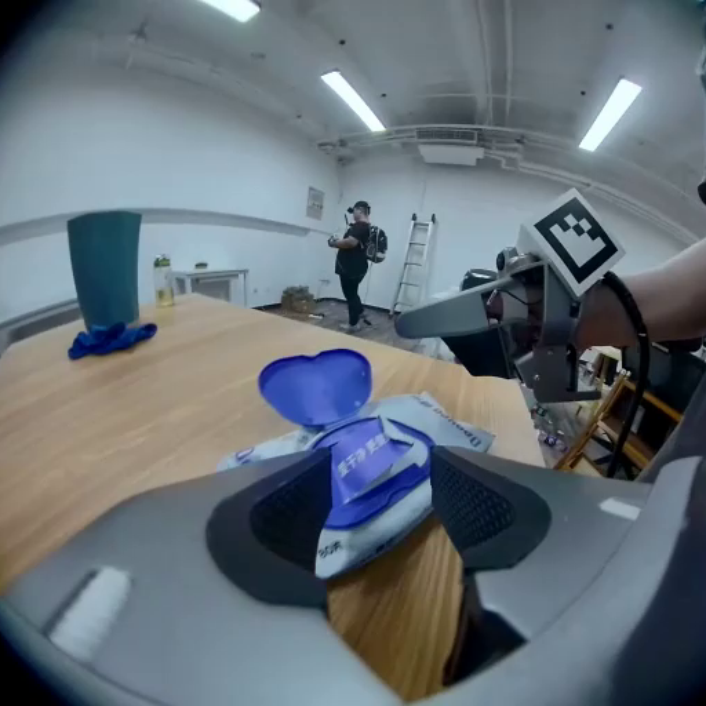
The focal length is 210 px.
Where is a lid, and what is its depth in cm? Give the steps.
Pixel: (315, 384)
Endpoints: (265, 399), (371, 381)
Size in pixels = √((371 − 265)² + (399 − 381)²) = 108 px
Real size ≈ 9.7 cm
Distance = focal length × real size / size in pixels = 210 × 9.7 / 108 = 18.9 cm
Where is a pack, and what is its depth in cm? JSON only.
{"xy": [424, 421], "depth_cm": 18.5}
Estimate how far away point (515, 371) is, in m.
0.18
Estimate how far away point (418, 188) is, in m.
3.19
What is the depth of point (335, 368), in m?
0.20
